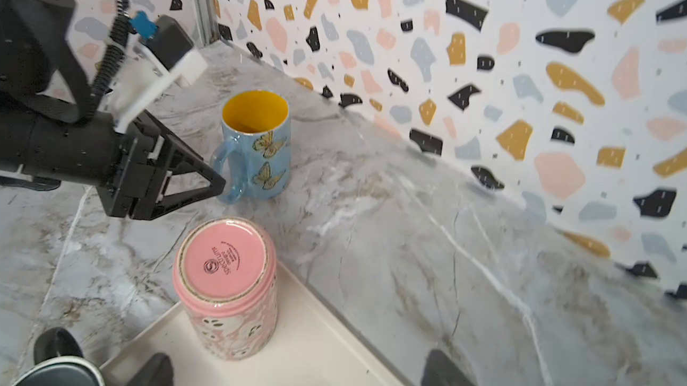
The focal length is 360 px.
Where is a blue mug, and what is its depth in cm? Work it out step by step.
Position in the image: (257, 159)
Edge pixels: (219, 146), (289, 146)
Size in the image = 289 - 219 = 70 px
Actual size ≈ 8.5 cm
Depth = focal length · actual size / size in the image = 360 · 8.5 / 70 = 43.7 cm
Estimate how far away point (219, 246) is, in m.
0.308
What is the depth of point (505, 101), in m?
0.456
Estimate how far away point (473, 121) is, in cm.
50.0
